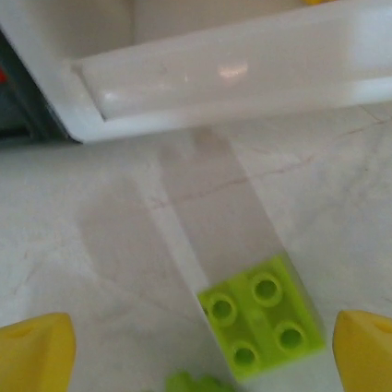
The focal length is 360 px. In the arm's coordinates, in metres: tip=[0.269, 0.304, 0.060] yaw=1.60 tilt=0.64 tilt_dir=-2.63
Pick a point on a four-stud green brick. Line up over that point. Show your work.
Four-stud green brick: at (261, 326)
Where the gripper would land: (229, 309)
Gap right in the picture ≈ 0.010 m
Gap up in the picture ≈ -0.004 m
Picture right, in the arm's axes = (cos(yaw), sin(yaw)) = (cos(1.60), sin(1.60)) = (-0.029, 1.000)
Picture up, in the arm's axes = (-sin(yaw), cos(yaw)) = (-1.000, -0.029)
Move = gap right × picture right + gap up × picture up = 0.010 × (-0.029, 1.000) + (-0.004) × (-1.000, -0.029) = (0.004, 0.010) m
New position = tip + move = (0.269, 0.304) + (0.004, 0.010) = (0.273, 0.314) m
Distance to move = √(0.004² + 0.010²) = 0.011 m
Lined up before moving (within 0.02 m)? 0.011 < 0.02, so yes
